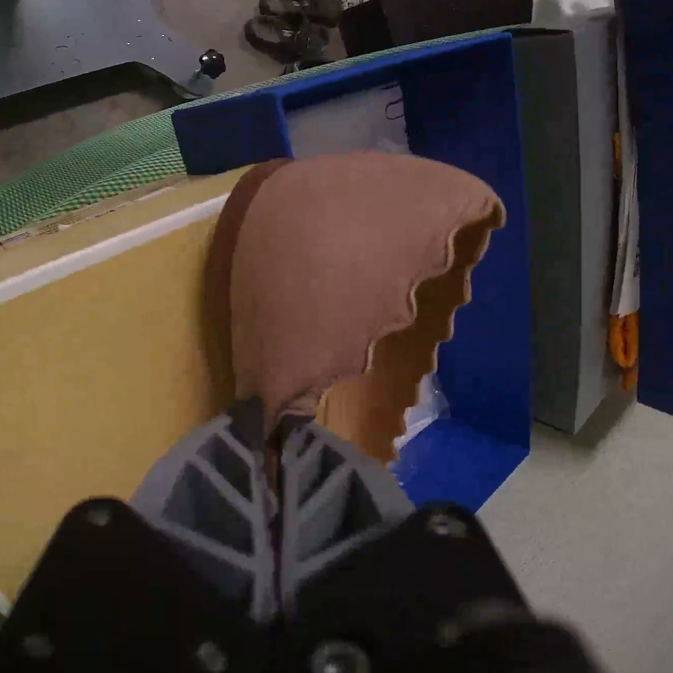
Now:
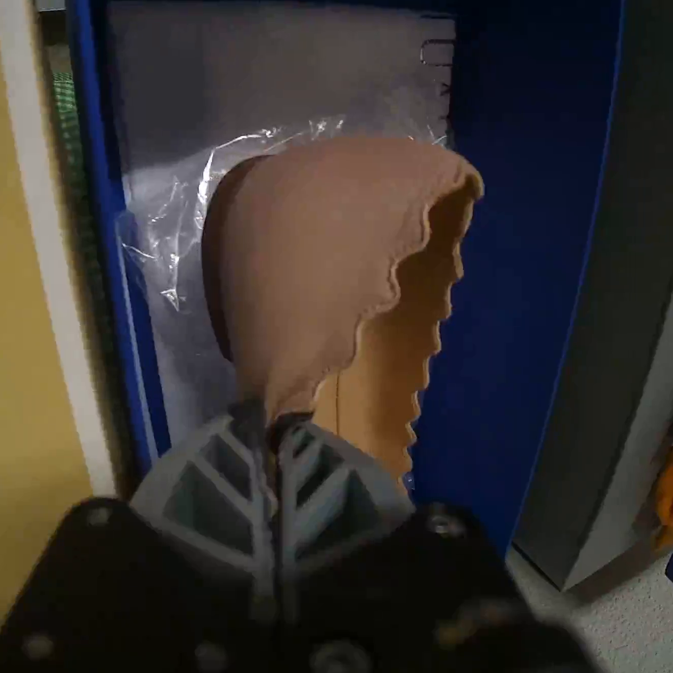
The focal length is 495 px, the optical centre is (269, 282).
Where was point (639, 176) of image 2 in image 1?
[543, 159]
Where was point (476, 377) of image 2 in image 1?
[474, 310]
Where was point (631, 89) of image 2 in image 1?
[526, 109]
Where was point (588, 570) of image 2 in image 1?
[586, 414]
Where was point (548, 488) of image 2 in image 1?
[541, 367]
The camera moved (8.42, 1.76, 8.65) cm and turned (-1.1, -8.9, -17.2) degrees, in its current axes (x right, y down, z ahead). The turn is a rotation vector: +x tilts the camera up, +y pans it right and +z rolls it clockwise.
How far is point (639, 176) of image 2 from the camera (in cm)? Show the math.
Match in image 1: (543, 159)
Lens distortion: too large to triangulate
Estimated depth ≈ 16.3 cm
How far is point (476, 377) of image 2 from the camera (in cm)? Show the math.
Match in image 1: (474, 310)
Lens distortion: small
Corrected for the turn = (474, 310) rotated by (1.1, 8.9, 17.2) degrees = (551, 378)
Shift in x = 551 - 476 = 75 px
Pixels from centre = 551 - 269 = 282 px
Depth = (focal length * move right - pixels from centre * move ahead) / shift = (495 * 8.42 - 282 * 8.65) / 75 = (4167.9 - 2439.3) / 75 = 1728.6 / 75 = 23.0 cm
